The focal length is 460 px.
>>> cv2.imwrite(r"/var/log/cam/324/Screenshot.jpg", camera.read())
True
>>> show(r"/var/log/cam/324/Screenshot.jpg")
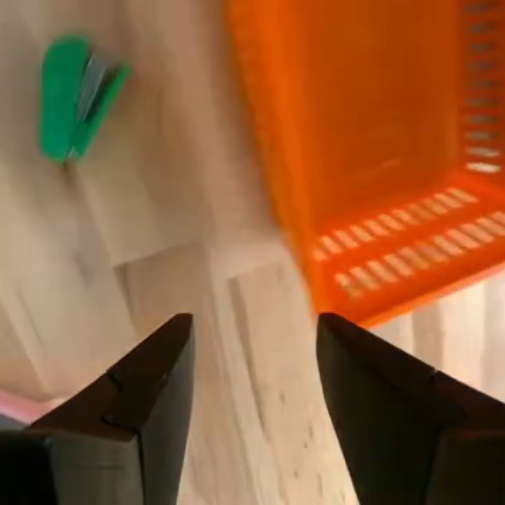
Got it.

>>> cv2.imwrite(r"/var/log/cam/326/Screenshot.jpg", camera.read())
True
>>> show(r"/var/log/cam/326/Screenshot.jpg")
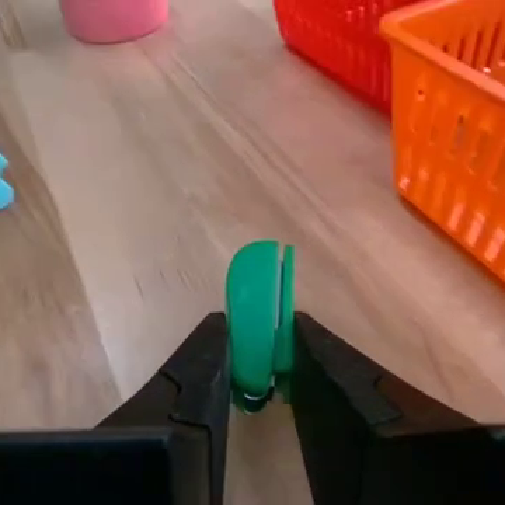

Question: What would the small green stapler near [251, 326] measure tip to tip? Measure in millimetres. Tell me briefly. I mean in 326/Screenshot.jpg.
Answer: About 39 mm, I think.

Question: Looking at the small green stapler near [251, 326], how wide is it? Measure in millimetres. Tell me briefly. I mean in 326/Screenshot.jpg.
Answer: The small green stapler near [251, 326]: about 14 mm.

